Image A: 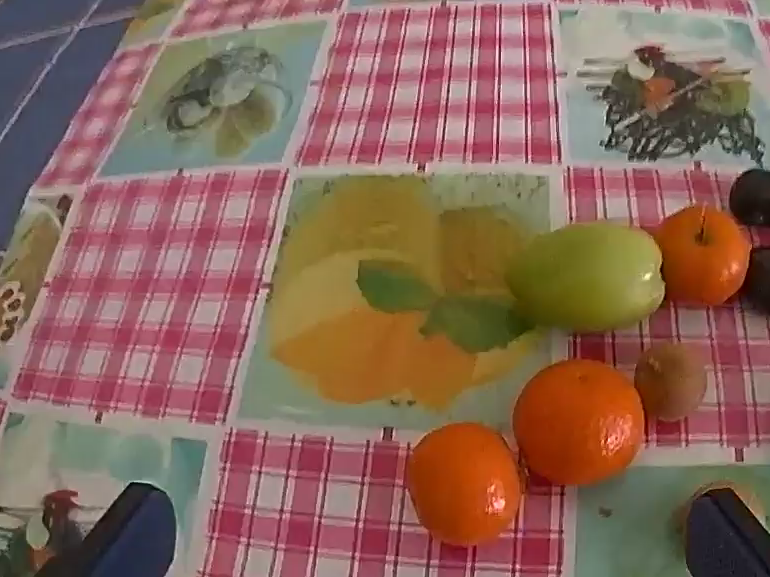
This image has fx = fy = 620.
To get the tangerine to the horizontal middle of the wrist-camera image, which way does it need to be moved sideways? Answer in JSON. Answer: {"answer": "left"}
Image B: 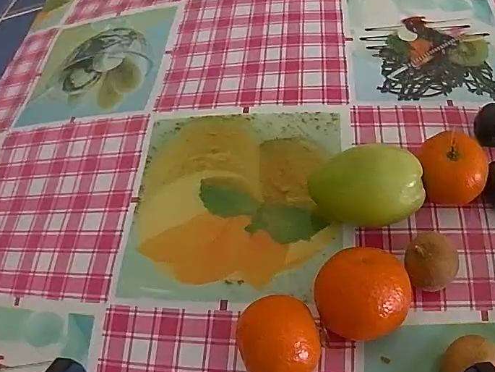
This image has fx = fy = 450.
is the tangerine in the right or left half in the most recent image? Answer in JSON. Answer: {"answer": "right"}
